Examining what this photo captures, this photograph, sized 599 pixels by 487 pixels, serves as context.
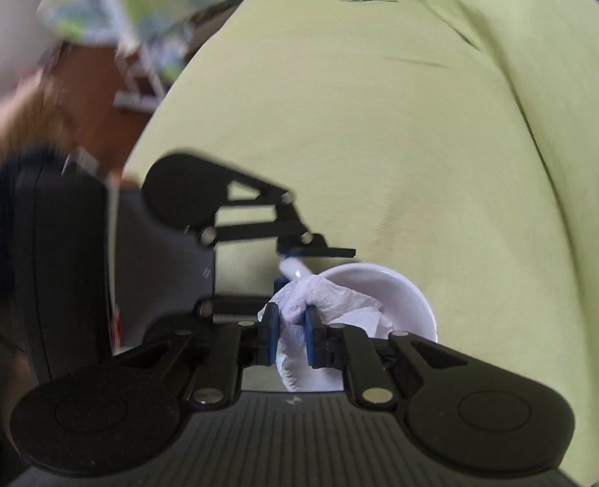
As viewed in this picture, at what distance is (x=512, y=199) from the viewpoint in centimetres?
25.6

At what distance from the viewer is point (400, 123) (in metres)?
0.30

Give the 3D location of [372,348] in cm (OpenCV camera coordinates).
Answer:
(2.1, 3.0, 7.8)

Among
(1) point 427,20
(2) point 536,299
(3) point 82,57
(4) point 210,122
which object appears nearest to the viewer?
(2) point 536,299

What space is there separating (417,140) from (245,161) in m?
0.19

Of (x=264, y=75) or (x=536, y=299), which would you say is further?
(x=264, y=75)

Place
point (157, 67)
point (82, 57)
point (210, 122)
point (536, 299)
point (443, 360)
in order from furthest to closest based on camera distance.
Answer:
point (82, 57)
point (157, 67)
point (210, 122)
point (536, 299)
point (443, 360)

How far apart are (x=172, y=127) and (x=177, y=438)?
1.124 feet

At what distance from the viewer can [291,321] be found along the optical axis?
12.2 cm

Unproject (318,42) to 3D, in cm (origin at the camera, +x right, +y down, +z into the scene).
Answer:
(3.3, -32.3, 38.2)

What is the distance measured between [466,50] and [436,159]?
37.5cm

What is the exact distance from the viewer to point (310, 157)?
274mm

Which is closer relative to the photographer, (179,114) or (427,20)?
(179,114)

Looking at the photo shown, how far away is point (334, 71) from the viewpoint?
342mm

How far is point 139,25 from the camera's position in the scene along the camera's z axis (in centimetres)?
50.8

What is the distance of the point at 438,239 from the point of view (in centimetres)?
23.6

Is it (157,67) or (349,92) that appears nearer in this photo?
(349,92)

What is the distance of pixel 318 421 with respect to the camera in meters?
0.05

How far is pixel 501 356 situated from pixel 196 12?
110.3 centimetres

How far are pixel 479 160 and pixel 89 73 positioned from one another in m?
2.05

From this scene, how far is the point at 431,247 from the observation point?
0.766ft

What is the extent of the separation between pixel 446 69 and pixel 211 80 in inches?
14.48

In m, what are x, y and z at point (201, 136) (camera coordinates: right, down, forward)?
(-0.108, -0.119, 0.292)
